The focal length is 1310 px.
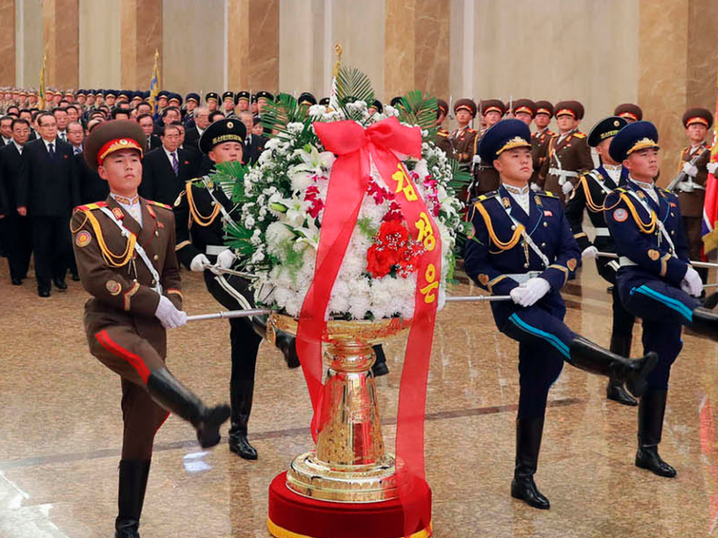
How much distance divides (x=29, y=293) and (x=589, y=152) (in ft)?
18.0

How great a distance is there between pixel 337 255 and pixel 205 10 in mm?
22841

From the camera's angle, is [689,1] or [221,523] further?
[689,1]

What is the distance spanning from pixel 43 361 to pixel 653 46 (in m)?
6.48

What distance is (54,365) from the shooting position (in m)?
8.71

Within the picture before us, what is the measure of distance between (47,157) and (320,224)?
24.8ft

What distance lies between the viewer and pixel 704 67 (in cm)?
1209

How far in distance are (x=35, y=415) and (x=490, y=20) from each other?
14.7m

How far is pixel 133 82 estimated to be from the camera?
21378mm

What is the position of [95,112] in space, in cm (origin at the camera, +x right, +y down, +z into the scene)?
(-340, -202, 1678)

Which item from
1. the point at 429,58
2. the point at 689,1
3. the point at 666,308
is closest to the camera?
the point at 666,308

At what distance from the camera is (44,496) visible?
5.90 meters

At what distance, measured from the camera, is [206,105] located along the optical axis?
56.2 ft

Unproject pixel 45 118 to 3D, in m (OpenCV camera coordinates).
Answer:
(-2.84, -1.37, 11.74)

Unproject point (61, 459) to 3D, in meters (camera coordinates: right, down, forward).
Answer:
(-1.48, 0.95, 6.47)

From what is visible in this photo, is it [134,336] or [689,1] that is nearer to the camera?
[134,336]

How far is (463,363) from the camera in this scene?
8958 millimetres

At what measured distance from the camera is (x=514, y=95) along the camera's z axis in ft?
66.9

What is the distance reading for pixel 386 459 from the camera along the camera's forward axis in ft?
18.1

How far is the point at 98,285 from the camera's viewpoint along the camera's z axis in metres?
4.90

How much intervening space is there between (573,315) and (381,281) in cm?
589

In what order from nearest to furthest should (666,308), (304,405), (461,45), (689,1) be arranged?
(666,308), (304,405), (689,1), (461,45)
